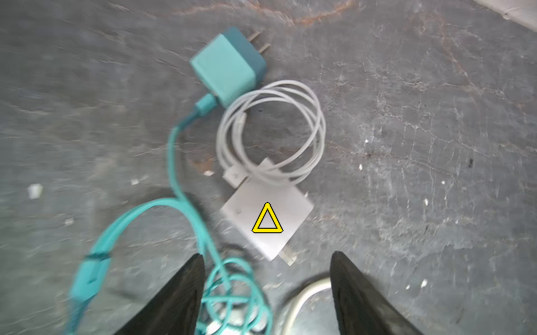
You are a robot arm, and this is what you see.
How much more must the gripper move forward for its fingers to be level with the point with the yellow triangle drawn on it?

1.6 in

